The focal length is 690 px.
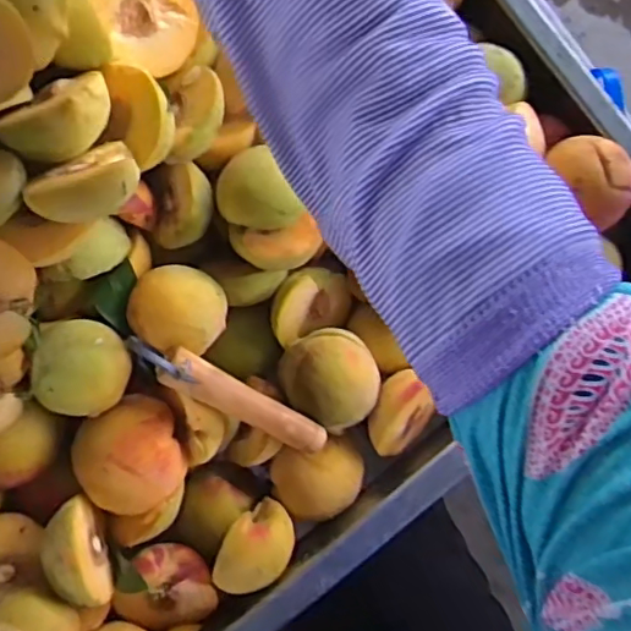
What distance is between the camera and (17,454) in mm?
409

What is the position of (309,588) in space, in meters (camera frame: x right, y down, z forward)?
(-0.004, 0.171, 0.438)

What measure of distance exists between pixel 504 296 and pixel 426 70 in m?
0.081

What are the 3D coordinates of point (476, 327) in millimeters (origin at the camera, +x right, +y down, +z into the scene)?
(49, 4, 212)

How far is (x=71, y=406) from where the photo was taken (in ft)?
1.296

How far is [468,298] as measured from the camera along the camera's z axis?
213 mm

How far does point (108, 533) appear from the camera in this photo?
1.430 feet

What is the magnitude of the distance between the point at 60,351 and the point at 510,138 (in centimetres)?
26.8

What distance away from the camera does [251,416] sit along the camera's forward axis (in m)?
0.421

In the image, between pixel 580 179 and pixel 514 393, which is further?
pixel 580 179

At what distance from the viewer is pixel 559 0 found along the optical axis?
1063mm

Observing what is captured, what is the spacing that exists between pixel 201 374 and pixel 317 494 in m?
0.123

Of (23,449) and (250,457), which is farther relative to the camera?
(250,457)

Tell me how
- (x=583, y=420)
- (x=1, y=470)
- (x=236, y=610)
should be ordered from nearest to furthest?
1. (x=583, y=420)
2. (x=1, y=470)
3. (x=236, y=610)

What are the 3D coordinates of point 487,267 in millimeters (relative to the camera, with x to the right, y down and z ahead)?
(53, -15, 211)

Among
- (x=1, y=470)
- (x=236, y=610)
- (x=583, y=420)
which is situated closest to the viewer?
(x=583, y=420)

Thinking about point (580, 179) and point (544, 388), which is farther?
point (580, 179)

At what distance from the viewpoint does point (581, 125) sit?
1.666 feet

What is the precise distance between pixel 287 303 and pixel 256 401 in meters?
0.076

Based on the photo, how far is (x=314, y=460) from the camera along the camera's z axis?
45.4 cm

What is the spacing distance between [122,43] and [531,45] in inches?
11.64

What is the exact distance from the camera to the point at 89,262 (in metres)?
0.394

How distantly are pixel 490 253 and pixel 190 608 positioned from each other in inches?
13.34
